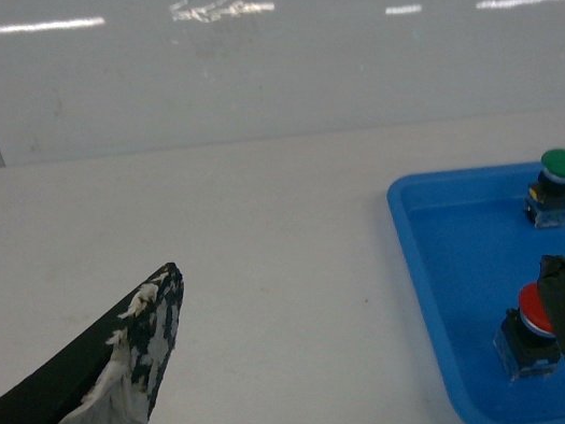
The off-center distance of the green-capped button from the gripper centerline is 8.3in to the right.
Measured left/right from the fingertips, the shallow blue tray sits 5.3in to the right.
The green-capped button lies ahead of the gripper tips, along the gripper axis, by 10.7in.
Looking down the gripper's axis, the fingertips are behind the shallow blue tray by 9.8in.
